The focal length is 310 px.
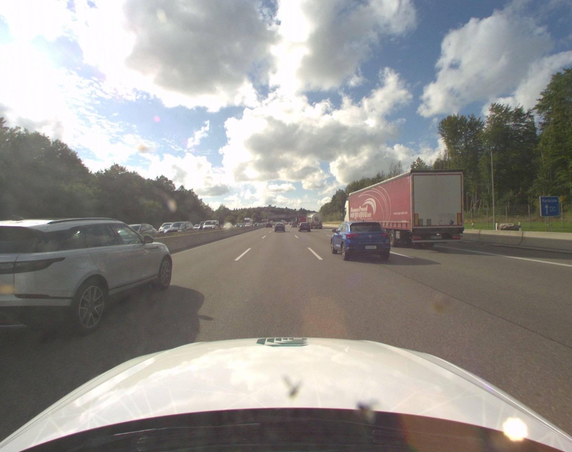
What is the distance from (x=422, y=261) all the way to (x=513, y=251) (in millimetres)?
6202

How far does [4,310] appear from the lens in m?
3.06

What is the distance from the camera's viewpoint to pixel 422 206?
1401 centimetres

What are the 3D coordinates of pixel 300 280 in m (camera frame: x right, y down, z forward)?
(0.37, 1.38, 7.99)

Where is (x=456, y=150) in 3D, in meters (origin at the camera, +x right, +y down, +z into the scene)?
(41.46, -18.15, 75.73)

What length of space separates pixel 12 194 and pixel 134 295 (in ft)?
159

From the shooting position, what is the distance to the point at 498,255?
13.1m

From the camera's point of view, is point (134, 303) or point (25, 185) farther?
point (25, 185)

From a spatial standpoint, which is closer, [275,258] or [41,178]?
[275,258]

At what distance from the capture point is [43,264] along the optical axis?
136 inches

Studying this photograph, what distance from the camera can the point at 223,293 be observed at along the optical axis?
6717mm

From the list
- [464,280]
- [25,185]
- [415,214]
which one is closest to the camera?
[464,280]

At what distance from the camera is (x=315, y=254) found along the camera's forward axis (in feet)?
47.1

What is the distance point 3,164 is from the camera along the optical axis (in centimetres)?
4122

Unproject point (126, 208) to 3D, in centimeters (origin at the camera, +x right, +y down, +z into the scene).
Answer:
(-3358, -376, 6388)

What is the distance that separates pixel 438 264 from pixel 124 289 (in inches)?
372

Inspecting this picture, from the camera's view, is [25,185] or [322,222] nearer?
[25,185]

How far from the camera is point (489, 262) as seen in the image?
429 inches

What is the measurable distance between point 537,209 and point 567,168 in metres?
37.3

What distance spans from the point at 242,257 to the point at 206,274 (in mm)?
4287

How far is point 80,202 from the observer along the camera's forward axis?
165 ft

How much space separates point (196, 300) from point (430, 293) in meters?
4.76

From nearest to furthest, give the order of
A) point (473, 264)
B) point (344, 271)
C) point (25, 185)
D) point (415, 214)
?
point (344, 271) → point (473, 264) → point (415, 214) → point (25, 185)
